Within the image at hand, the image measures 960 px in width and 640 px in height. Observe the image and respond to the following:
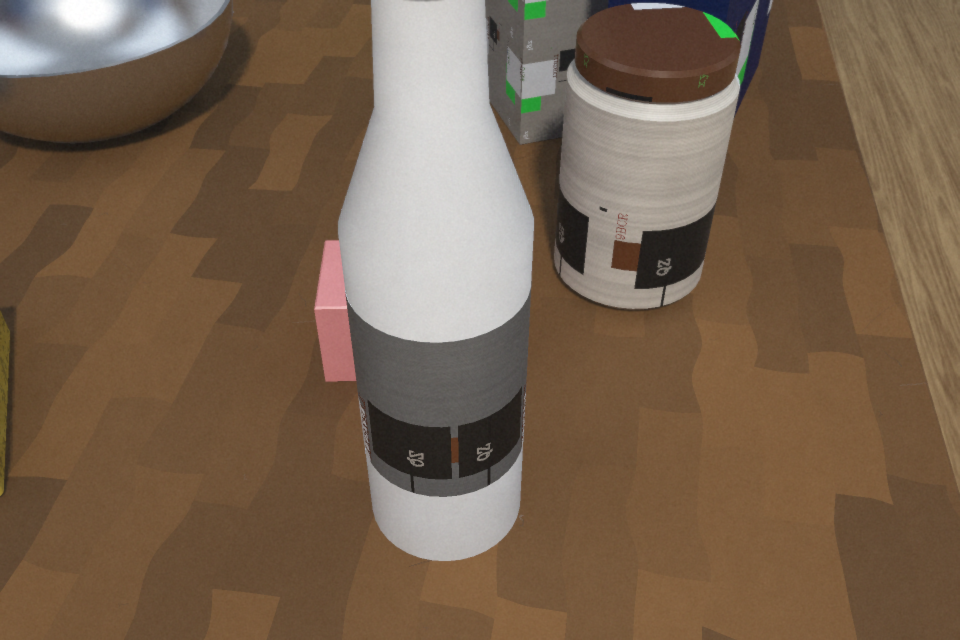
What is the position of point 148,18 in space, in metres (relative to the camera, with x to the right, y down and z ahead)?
(-0.230, -0.210, 0.647)

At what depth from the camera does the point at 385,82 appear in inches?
9.54

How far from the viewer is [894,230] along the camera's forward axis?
1906 millimetres

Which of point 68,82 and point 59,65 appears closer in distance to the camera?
point 68,82

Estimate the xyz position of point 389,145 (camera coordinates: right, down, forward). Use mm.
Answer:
(-24, -47, 251)

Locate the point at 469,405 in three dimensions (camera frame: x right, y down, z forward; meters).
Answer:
(-0.003, 0.027, 0.299)

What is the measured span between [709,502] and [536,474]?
7.1 cm

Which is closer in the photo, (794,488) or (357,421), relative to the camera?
(794,488)

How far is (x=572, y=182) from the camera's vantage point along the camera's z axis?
0.43 meters

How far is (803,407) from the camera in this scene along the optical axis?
0.41m

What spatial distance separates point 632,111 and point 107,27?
431mm

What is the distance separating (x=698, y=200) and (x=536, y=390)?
4.44 inches

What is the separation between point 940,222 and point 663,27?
1756 mm

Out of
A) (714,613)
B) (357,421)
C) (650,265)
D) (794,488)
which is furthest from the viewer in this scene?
(650,265)

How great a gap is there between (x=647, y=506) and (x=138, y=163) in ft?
1.22

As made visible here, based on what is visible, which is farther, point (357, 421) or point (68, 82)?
point (68, 82)

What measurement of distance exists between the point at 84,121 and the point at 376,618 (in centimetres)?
34.4

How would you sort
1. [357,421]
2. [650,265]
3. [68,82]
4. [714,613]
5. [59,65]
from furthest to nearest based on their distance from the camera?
[59,65]
[68,82]
[650,265]
[357,421]
[714,613]

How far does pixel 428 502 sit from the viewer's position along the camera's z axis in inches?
13.04

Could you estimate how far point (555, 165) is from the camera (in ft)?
1.84

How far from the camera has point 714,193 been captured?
0.43 m

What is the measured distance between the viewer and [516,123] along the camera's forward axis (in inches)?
22.57

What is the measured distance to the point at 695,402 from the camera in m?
0.42
